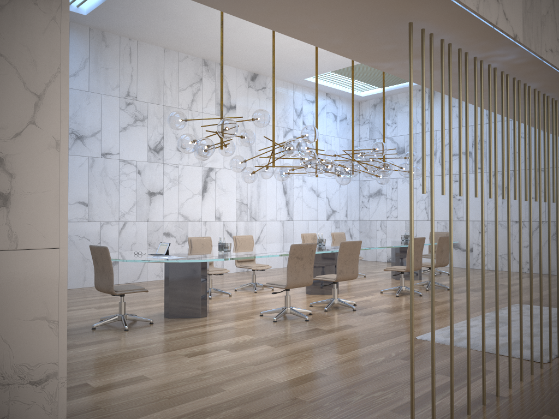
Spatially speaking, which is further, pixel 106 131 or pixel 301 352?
pixel 106 131

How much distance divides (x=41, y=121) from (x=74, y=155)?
341 inches

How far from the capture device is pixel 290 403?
136 inches

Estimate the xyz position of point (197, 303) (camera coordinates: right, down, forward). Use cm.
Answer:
(-108, 125, 640)

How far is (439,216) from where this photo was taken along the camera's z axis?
13.3 metres

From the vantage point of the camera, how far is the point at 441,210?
13.3 m

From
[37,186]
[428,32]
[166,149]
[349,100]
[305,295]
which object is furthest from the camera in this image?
[349,100]

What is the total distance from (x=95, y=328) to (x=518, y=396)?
4529mm

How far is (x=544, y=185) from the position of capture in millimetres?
4382

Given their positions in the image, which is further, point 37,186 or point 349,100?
point 349,100

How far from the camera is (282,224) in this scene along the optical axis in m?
12.9

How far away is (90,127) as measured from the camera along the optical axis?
9.31m

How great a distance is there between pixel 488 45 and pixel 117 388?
3.70 metres

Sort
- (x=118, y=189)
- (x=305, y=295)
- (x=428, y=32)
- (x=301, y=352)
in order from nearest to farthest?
(x=428, y=32), (x=301, y=352), (x=305, y=295), (x=118, y=189)

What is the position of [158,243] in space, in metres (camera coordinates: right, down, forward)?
(-2.57, 0.71, 10.30)

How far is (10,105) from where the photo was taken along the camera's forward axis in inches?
42.4

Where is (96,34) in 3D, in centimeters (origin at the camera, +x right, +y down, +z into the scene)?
(-355, -340, 942)

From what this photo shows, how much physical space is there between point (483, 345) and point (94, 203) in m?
7.83

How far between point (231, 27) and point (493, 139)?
23.7 ft

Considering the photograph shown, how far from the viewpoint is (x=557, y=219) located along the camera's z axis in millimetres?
4611

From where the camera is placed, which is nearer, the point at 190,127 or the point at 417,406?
the point at 417,406

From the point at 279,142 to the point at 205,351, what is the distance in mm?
8687

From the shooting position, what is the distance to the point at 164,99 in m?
10.4
